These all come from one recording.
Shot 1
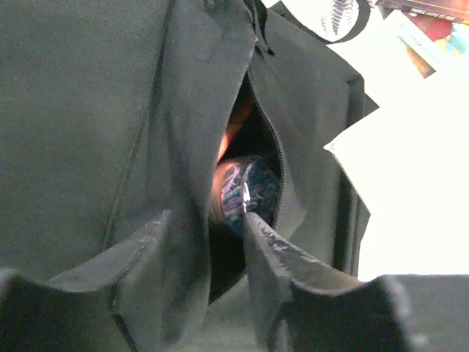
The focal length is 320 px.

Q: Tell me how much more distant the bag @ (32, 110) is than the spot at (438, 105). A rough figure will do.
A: 3 cm
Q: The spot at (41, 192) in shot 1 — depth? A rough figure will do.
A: 17 cm
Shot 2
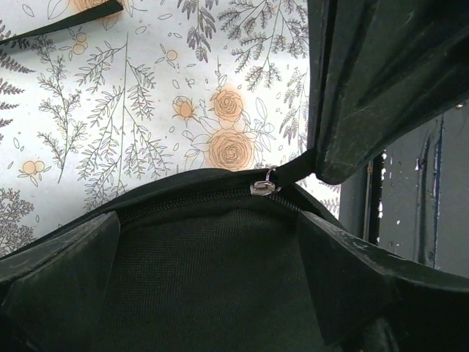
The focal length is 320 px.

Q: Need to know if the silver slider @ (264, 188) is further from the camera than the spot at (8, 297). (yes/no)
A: yes
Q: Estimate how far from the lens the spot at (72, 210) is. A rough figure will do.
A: 24 cm
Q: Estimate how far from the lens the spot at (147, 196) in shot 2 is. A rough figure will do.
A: 14 cm
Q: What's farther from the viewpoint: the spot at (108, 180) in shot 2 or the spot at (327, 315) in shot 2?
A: the spot at (108, 180) in shot 2
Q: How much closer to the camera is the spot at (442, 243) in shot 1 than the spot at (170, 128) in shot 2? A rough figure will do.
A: 11 cm
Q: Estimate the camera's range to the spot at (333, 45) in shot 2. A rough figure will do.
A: 9 cm
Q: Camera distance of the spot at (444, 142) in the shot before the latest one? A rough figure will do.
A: 14 cm
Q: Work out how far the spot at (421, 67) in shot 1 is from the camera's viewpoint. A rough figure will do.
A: 40 cm
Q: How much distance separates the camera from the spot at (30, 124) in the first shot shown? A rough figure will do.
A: 17 cm
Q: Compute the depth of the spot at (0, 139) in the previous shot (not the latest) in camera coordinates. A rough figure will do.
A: 16 cm
